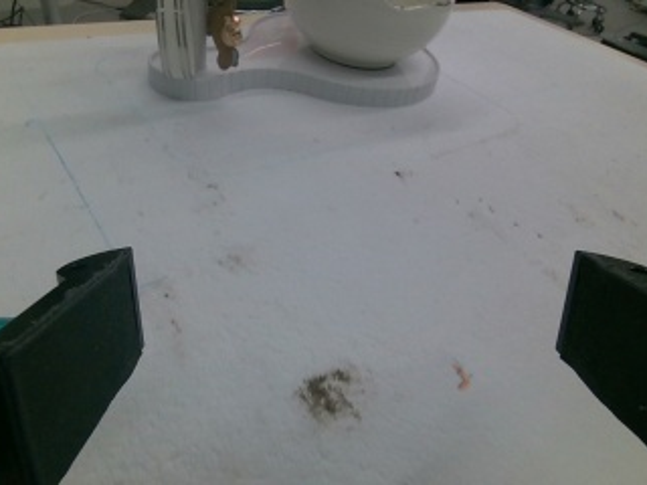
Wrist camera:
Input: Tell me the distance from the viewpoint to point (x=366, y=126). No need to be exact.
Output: 31 cm from the camera.
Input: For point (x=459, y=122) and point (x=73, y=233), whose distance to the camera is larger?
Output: Point (x=459, y=122) is more distant.
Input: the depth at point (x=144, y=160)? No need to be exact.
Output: Its depth is about 24 cm.
